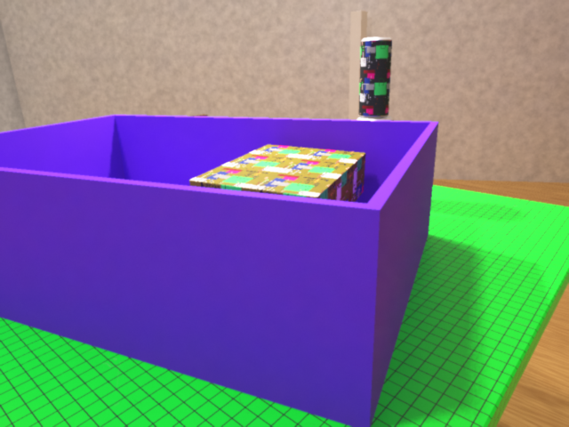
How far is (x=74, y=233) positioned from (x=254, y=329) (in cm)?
18.2

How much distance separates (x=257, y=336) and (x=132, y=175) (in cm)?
61.9

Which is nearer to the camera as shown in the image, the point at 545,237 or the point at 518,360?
the point at 518,360

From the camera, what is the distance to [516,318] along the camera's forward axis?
433 millimetres

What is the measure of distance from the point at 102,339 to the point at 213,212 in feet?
0.656

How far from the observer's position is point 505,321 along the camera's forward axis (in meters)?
0.428

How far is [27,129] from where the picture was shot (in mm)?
655

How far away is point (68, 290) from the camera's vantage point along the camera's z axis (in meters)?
0.398

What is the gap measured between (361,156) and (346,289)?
0.357 metres

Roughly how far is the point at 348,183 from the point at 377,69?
0.279 meters

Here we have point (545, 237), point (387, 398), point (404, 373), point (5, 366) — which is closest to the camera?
point (387, 398)

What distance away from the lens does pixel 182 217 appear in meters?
0.312

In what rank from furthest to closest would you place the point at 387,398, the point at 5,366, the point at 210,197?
the point at 5,366
the point at 387,398
the point at 210,197

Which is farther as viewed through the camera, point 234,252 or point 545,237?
point 545,237

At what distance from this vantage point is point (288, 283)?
0.957 feet

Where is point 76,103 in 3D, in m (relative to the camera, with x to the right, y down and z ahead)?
(-2.201, -1.164, 4.462)

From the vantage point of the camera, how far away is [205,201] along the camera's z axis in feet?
0.978

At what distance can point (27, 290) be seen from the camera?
425 millimetres

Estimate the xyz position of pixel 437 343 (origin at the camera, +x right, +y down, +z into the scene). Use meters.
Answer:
(0.145, 0.123, 0.398)

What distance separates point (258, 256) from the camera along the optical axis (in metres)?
0.295

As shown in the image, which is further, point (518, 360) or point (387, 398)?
point (518, 360)

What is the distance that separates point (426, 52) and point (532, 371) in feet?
9.334

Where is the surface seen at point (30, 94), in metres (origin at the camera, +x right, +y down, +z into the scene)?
(-2.746, -1.284, 4.552)
